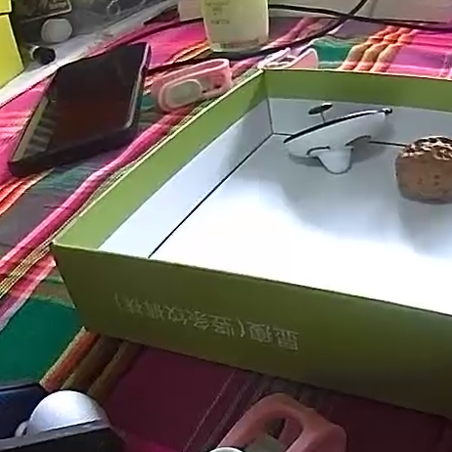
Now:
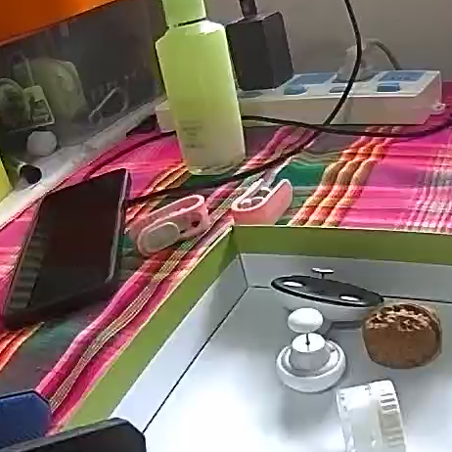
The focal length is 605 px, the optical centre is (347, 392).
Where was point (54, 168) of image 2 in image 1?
[69, 51]
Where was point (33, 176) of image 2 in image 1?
[47, 57]
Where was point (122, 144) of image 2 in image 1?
[140, 30]
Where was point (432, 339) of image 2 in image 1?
out of view
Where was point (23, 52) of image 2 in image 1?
out of view
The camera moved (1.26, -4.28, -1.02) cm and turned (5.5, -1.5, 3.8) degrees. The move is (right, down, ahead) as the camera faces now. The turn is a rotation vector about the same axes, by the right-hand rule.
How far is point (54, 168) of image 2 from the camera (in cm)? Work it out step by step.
Same point in image 1: (69, 51)
Lens distortion: too large to triangulate
Depth by eye: about 50.6 cm
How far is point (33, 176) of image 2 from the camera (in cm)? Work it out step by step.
Same point in image 1: (47, 57)
Lens distortion: too large to triangulate
Depth by eye: about 48.6 cm
